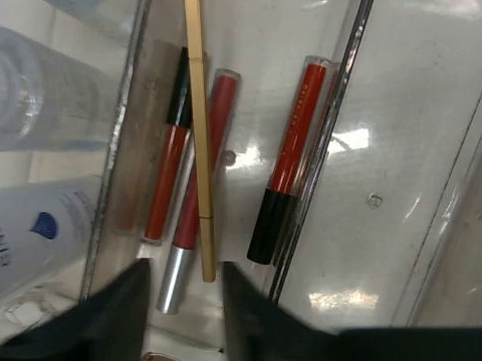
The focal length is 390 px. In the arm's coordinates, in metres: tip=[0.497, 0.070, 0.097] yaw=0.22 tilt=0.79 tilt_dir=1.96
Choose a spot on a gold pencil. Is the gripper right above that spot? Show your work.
Gold pencil: at (210, 258)
Where the gripper would land: (210, 244)
Offset right in the picture ≈ 0.000 m
Offset up in the picture ≈ -0.008 m
Picture right, in the arm's axes = (cos(yaw), sin(yaw)) = (cos(0.22), sin(0.22)) = (0.976, 0.218)
Picture up, in the arm's axes = (-sin(yaw), cos(yaw)) = (-0.218, 0.976)
Move = offset right × picture right + offset up × picture up = 0.000 × (0.976, 0.218) + (-0.008) × (-0.218, 0.976) = (0.002, -0.008) m
New position = tip + move = (0.497, 0.070) + (0.002, -0.008) = (0.499, 0.062) m
Distance to move = √(0.002² + (-0.008)²) = 0.008 m
Lined up (within 0.02 m)? 0.008 < 0.02, so yes
